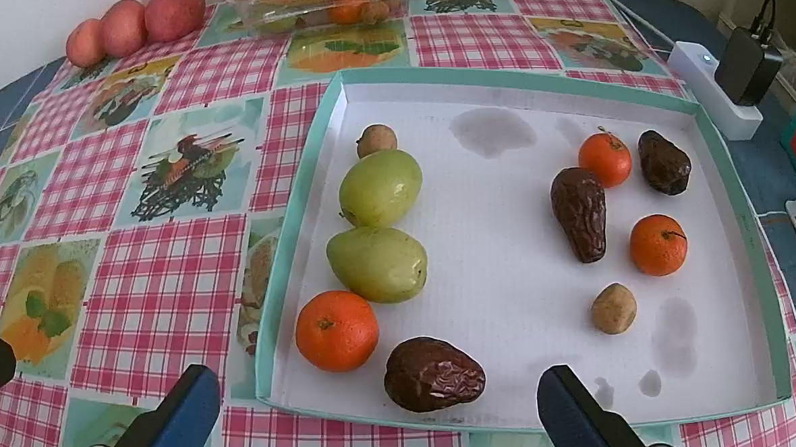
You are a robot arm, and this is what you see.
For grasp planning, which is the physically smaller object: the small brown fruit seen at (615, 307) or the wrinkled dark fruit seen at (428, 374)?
small brown fruit
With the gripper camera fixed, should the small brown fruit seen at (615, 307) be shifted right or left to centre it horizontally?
left
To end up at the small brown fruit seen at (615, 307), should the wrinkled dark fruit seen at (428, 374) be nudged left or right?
right
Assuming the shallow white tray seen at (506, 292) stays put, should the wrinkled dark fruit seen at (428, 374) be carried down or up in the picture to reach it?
up
